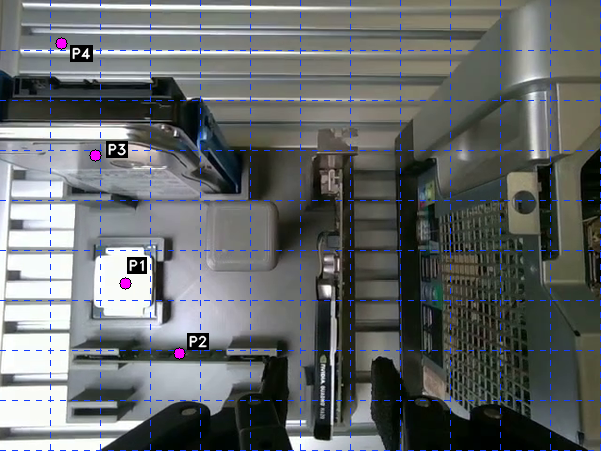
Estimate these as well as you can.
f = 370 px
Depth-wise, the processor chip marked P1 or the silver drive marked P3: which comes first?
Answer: the silver drive
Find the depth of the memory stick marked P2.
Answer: roughly 0.271 metres
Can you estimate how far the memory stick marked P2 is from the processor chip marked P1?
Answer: roughly 0.065 metres
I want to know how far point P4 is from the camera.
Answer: roughly 0.306 metres
